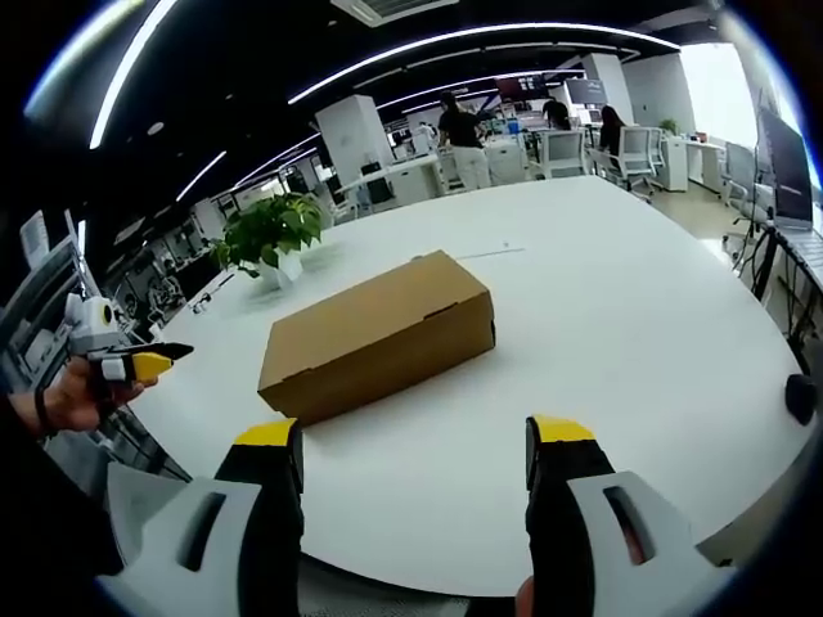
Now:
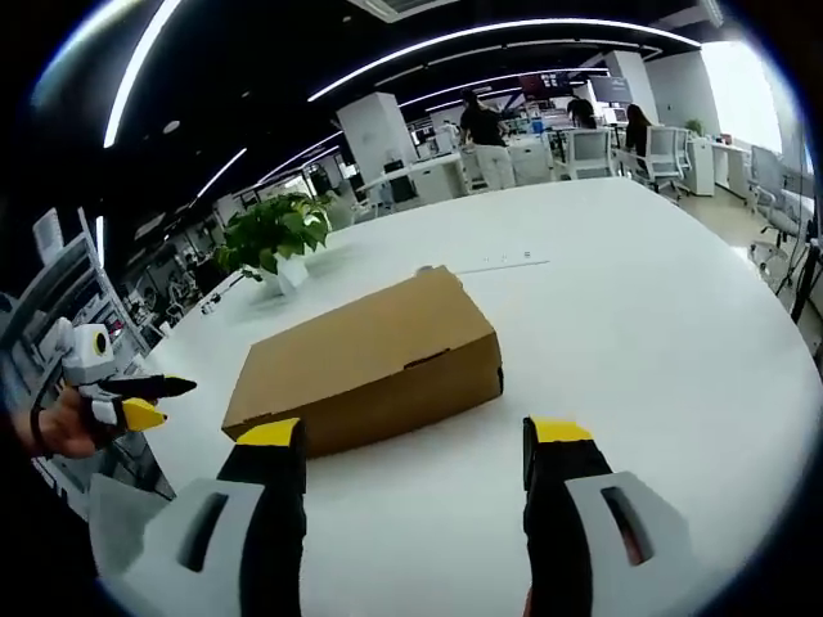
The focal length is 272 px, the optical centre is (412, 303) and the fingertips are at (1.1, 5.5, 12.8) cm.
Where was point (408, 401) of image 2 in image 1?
[409, 358]
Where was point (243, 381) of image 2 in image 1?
[271, 350]
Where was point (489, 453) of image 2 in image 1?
[486, 400]
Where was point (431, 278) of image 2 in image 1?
[430, 259]
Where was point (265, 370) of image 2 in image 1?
[290, 340]
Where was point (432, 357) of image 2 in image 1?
[444, 310]
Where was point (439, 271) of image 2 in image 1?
[434, 255]
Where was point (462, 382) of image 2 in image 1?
[458, 337]
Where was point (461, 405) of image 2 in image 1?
[460, 357]
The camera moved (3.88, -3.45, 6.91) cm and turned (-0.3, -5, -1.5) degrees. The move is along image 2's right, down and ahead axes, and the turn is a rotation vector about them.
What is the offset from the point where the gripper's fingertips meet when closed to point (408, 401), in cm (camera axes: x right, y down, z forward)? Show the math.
Match in image 1: (409, 358)
Lens distortion: too large to triangulate
Depth by eye ≈ 23.4 cm
Right of the camera ≈ -0.4 cm
Down from the camera ≈ 8.9 cm
From the fingertips = (right, down, depth) - fingertips = (-0.4, 8.9, 23.4) - (1.1, 5.5, 12.8) = (-1.5, 3.4, 10.6) cm
Is that point where the fingertips would close? no
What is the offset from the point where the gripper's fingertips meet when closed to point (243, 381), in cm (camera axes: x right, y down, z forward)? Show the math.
Match in image 1: (271, 350)
Lens distortion: too large to triangulate
Depth by eye ≈ 27.5 cm
Right of the camera ≈ -20.7 cm
Down from the camera ≈ 9.5 cm
From the fingertips = (right, down, depth) - fingertips = (-20.7, 9.5, 27.5) - (1.1, 5.5, 12.8) = (-21.8, 4.0, 14.7) cm
Is that point where the fingertips would close? no
